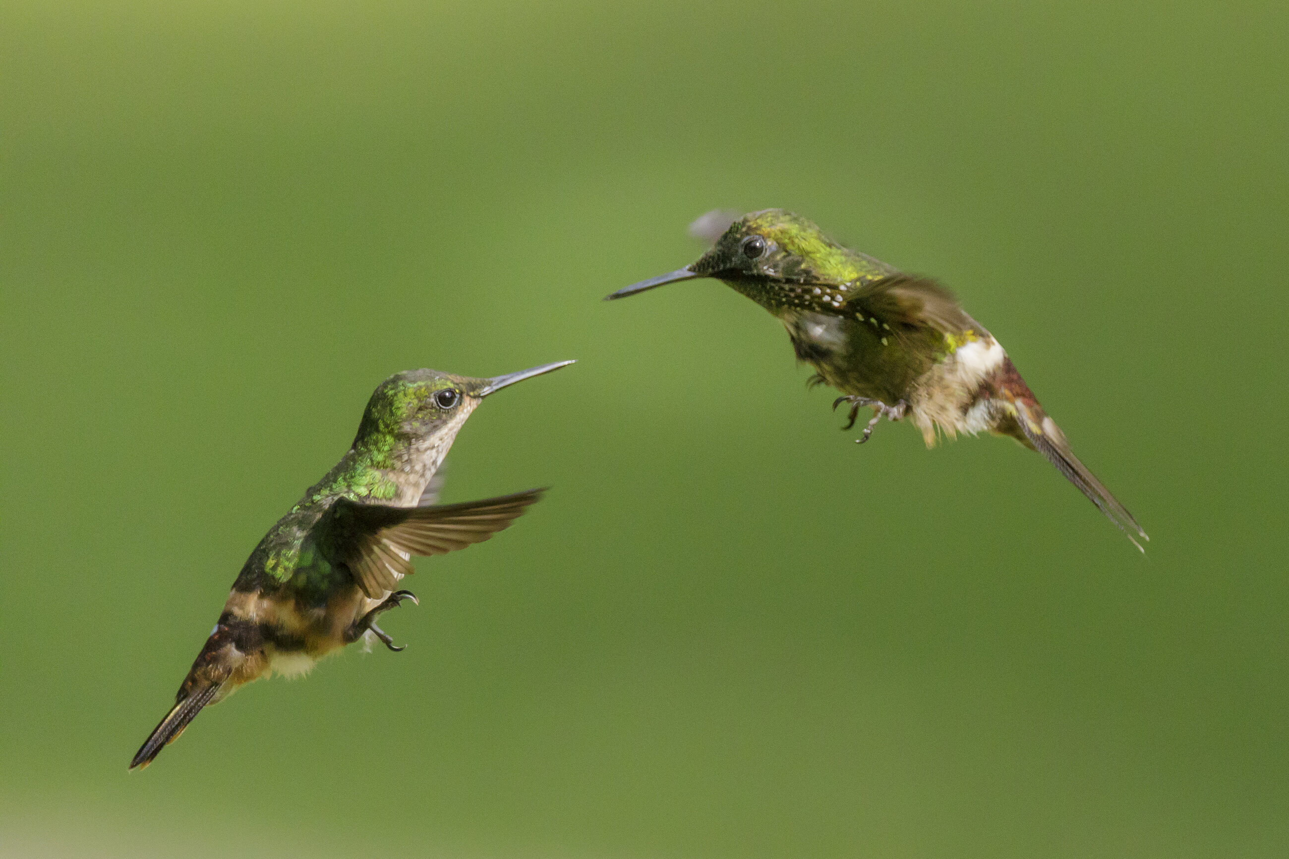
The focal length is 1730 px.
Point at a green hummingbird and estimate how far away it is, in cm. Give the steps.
Position in the image: (882, 340)
Opposite edges: (696, 224), (1145, 533)
Apparent size = sqrt((1145 - 696)^2 + (533 - 224)^2) = 545 px
Actual size: about 7.3 cm
Distance = focal length * actual size / apparent size = 1730 * 7.3 / 545 = 23.2 cm
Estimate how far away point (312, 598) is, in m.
0.238
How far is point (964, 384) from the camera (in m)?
0.238
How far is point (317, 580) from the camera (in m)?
0.237
